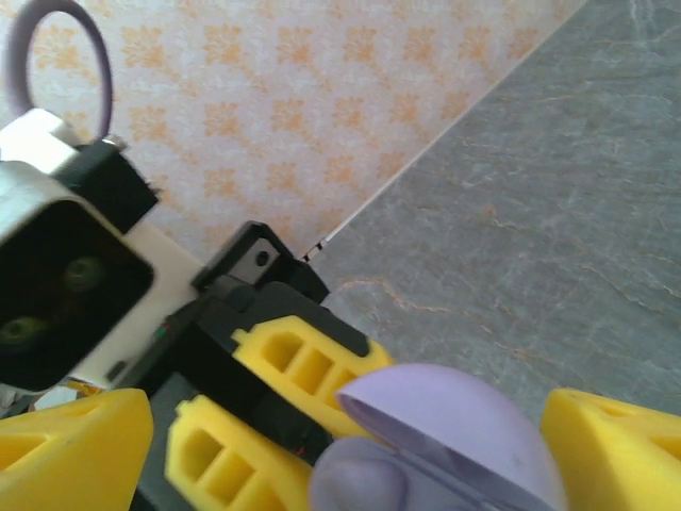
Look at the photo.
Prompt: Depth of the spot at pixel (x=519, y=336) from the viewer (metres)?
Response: I'd say 0.381 m.

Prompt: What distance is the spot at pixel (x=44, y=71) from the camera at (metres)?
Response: I'd say 0.482 m.

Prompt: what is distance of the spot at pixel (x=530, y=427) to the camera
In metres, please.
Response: Roughly 0.073 m from the viewpoint.

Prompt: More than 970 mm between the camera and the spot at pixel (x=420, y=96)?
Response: nope

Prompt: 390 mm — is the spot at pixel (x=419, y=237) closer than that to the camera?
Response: nope

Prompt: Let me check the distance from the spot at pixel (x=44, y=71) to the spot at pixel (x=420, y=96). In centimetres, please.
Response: I get 50.8 cm.

